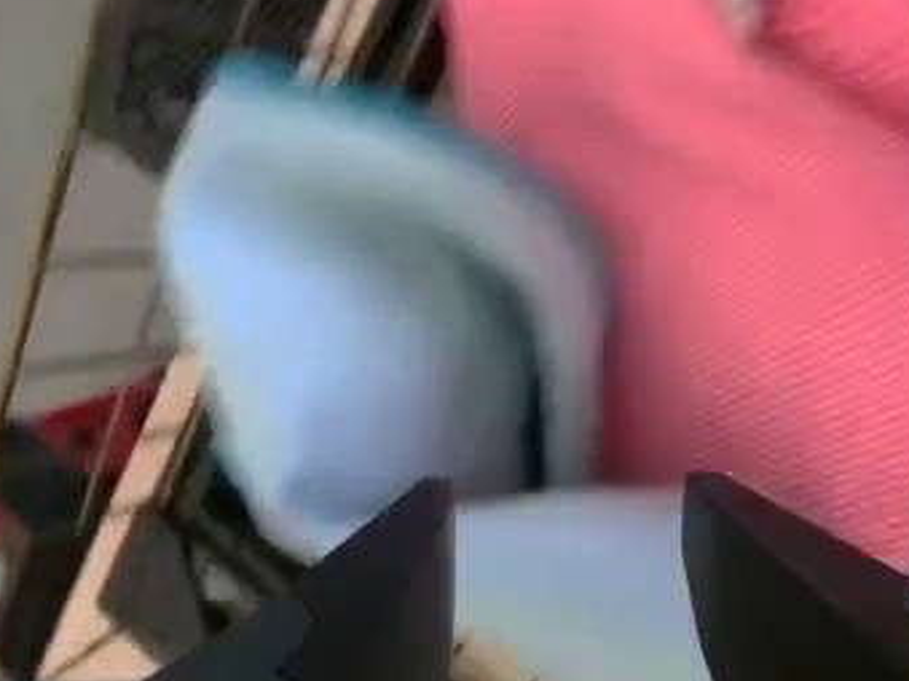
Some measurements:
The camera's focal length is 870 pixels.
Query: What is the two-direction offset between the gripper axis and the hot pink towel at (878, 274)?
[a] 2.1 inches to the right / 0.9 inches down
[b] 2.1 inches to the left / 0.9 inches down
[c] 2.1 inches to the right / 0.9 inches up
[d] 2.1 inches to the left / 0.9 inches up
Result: c
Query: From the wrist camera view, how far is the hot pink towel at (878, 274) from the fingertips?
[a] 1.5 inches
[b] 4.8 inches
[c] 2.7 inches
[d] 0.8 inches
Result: c
